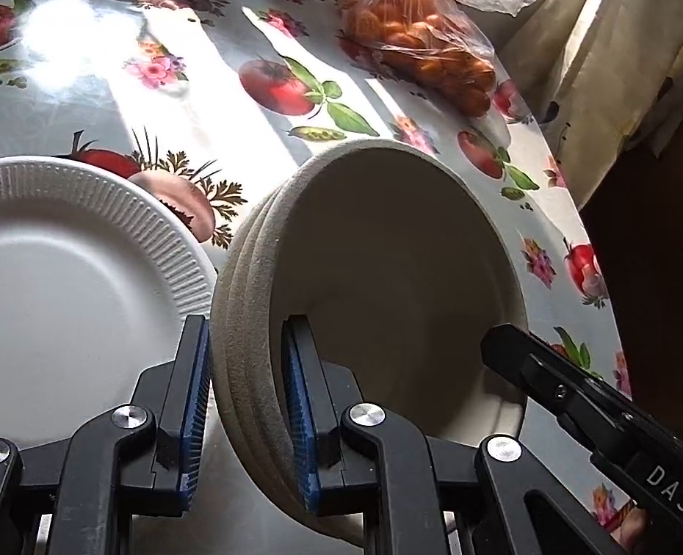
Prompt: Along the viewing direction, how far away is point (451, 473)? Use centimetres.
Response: 7.8 cm

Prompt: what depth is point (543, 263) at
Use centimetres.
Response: 43.7 cm

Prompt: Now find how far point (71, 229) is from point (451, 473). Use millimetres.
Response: 189 mm

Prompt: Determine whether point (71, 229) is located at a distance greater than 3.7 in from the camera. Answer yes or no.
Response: yes

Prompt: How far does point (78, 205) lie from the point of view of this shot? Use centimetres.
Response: 18.2 cm

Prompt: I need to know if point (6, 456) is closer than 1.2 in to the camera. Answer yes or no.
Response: no

